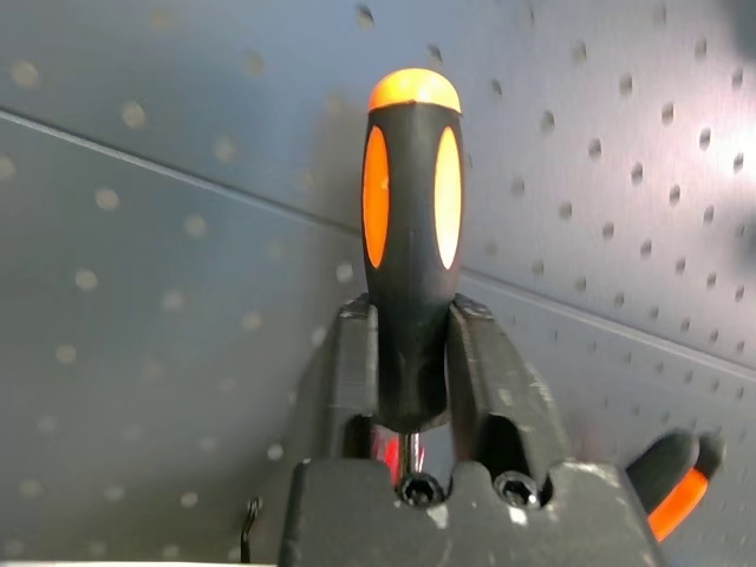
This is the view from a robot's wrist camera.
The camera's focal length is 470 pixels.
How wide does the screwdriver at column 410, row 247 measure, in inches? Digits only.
0.9
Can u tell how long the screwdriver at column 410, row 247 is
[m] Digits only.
0.087
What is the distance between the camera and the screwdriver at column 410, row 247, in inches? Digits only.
4.3
